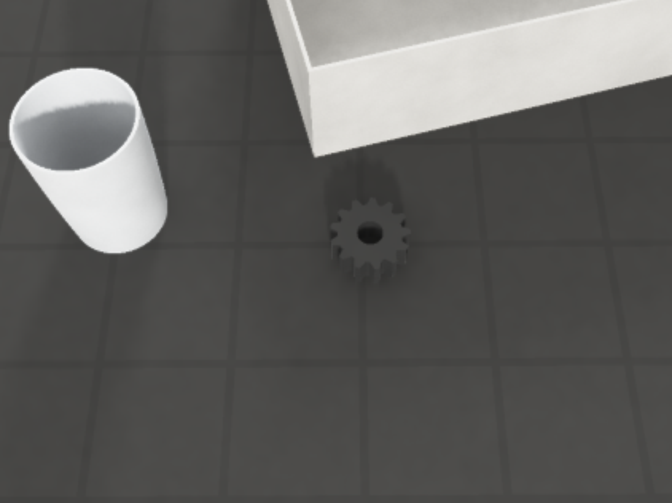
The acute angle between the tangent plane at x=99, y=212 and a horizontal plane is 88°.
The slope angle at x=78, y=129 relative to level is 88°.
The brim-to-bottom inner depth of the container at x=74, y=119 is 6.6 cm.
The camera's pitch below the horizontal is 64°.
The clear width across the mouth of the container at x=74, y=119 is 4.6 cm.
